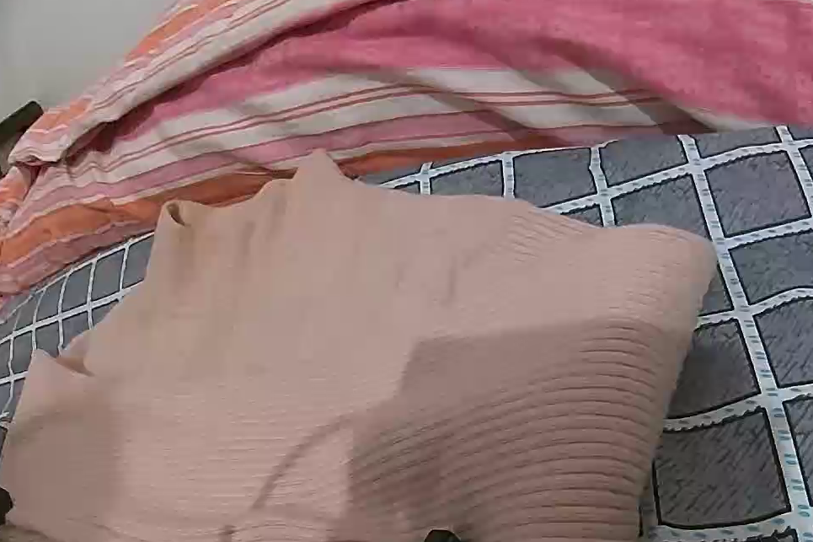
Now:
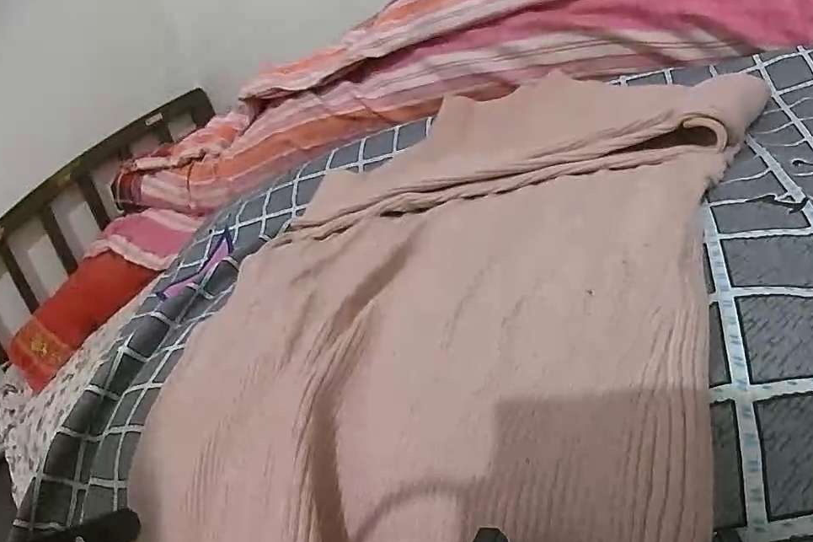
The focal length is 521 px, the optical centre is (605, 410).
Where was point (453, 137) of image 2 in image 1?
[167, 292]
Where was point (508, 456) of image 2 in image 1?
out of view
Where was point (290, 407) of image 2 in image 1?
out of view
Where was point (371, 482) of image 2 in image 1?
out of view
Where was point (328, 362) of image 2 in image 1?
out of view
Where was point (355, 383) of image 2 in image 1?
out of view
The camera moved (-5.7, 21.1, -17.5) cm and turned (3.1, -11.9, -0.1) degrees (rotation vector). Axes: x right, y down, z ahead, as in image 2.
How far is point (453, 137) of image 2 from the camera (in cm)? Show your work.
Match in image 1: (167, 292)
Lens distortion: too large to triangulate
Estimated depth ~ 44.5 cm
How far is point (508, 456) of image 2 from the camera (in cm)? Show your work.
Match in image 1: out of view, so can't triangulate
Estimated depth ~ 14.0 cm
